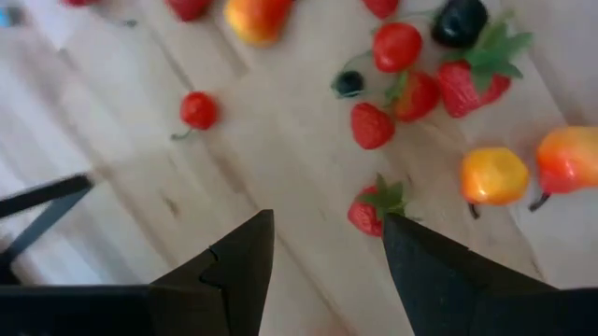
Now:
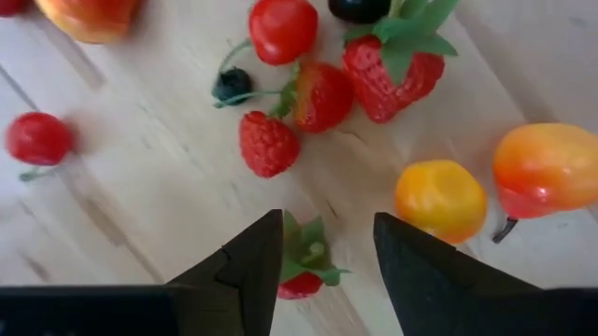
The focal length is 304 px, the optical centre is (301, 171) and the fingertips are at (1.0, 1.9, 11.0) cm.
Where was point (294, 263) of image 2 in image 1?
[385, 211]
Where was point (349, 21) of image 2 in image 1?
[446, 46]
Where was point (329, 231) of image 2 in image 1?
[406, 193]
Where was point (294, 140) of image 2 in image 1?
[391, 125]
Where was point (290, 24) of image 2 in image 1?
[403, 46]
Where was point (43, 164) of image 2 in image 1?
[199, 129]
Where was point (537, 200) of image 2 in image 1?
[568, 179]
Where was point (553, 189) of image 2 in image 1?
[581, 173]
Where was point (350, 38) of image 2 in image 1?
[448, 61]
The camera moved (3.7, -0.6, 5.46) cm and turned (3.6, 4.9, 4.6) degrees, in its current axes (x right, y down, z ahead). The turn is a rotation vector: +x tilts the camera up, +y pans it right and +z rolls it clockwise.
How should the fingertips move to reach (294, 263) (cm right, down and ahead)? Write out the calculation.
In image 1: (385, 211)
Lens distortion: small
Without the rotation = (385, 211) rotated by (-3.6, -4.9, -4.6) degrees = (362, 224)
Disparity in x = 362 - 294 = 68 px
Pixels from centre = 362 - 301 = 61 px
Depth = (focal length * move right - pixels from centre * move ahead) / disparity = (304 * 3.7 - 61 * 5.46) / 68 = (1124.8 - 333.06) / 68 = 791.74 / 68 = 11.6 cm
Right of the camera = (x - centre x) * depth / focal length = (294 - 301) * 11.6 / 304 = -0.3 cm
Down from the camera = (y - centre y) * depth / focal length = (263 - 171) * 11.6 / 304 = 3.5 cm
Offset = (right, down, depth) - fingertips = (-0.3, 3.5, 11.6) - (1.0, 1.9, 11.0) = (-1.3, 1.6, 0.6) cm
If I closed now, would that point be between the fingertips? maybe
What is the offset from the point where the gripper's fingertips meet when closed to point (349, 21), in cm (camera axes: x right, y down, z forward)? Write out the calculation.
In image 1: (446, 46)
Lens distortion: small
Without the rotation = (446, 46) rotated by (-3.6, -4.9, -4.6) degrees = (403, 62)
Disparity in x = 403 - 349 = 54 px
Pixels from centre = 403 - 301 = 102 px
Depth = (focal length * move right - pixels from centre * move ahead) / disparity = (304 * 3.7 - 102 * 5.46) / 54 = (1124.8 - 556.92) / 54 = 567.88 / 54 = 10.5 cm
Right of the camera = (x - centre x) * depth / focal length = (349 - 301) * 10.5 / 304 = 1.7 cm
Down from the camera = (y - centre y) * depth / focal length = (21 - 171) * 10.5 / 304 = -5.2 cm
Offset = (right, down, depth) - fingertips = (1.7, -5.2, 10.5) - (1.0, 1.9, 11.0) = (0.7, -7.1, -0.5) cm
If I closed now, would that point be between the fingertips? no
